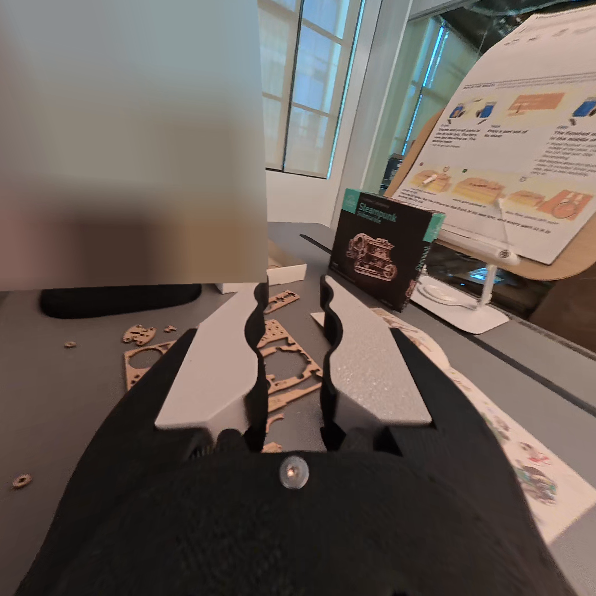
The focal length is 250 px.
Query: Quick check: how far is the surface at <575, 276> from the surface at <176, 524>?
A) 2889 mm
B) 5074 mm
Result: A
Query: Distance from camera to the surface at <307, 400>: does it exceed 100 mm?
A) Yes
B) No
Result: A
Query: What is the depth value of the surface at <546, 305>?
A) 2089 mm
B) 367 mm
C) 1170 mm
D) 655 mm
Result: A
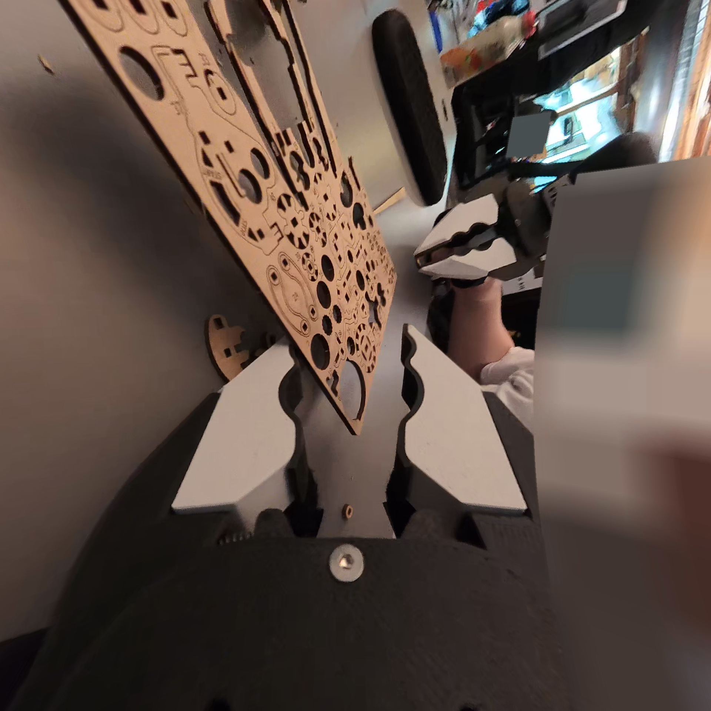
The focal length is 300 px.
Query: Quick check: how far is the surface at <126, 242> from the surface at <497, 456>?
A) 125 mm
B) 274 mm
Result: A
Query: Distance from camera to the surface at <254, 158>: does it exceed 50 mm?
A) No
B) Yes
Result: B
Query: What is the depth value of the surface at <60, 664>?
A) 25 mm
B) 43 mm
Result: B
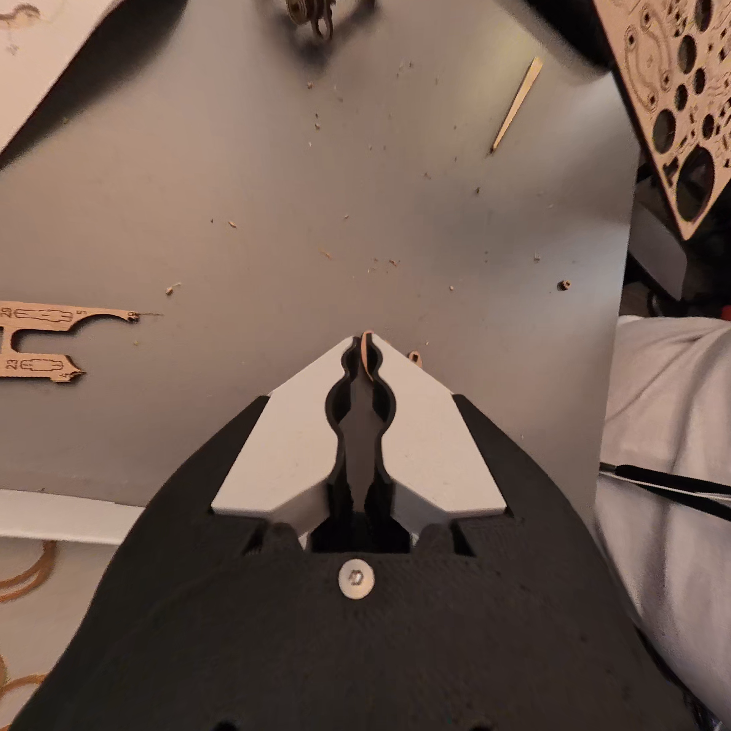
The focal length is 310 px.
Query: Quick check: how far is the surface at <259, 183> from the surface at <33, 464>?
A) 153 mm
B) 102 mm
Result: A
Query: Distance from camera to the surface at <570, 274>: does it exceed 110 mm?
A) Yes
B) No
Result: A
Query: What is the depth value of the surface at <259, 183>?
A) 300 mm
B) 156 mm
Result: B
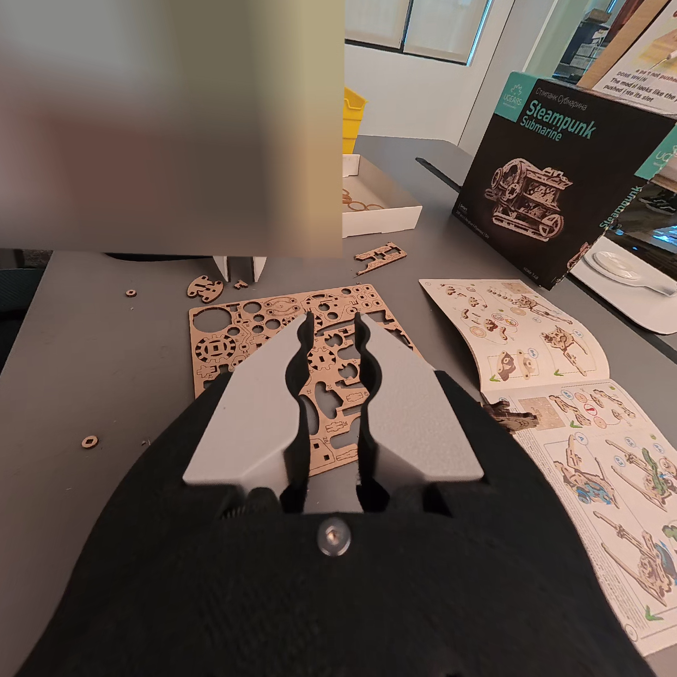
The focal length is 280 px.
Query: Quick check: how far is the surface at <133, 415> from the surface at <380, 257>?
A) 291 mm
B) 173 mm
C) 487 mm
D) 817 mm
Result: A
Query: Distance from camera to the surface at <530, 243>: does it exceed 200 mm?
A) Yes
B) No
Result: A
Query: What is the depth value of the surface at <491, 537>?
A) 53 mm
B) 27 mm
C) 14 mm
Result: A
